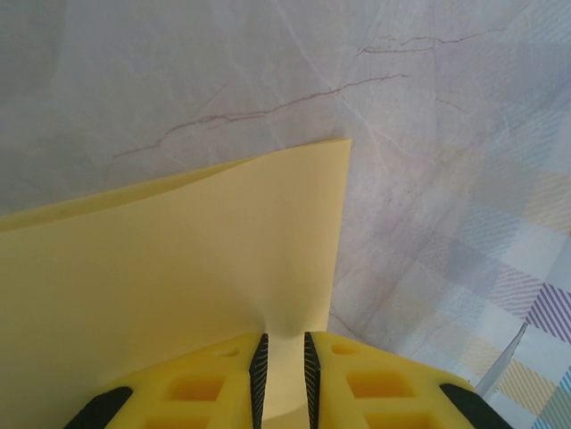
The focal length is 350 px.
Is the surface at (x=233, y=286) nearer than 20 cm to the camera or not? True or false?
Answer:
True
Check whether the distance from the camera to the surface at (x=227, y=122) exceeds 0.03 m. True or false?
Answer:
True
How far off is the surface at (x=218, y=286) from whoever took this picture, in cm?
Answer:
7.3
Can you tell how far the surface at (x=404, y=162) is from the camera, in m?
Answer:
0.105
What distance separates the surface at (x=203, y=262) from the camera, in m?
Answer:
0.068
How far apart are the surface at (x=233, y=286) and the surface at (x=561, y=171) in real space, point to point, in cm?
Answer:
30.7
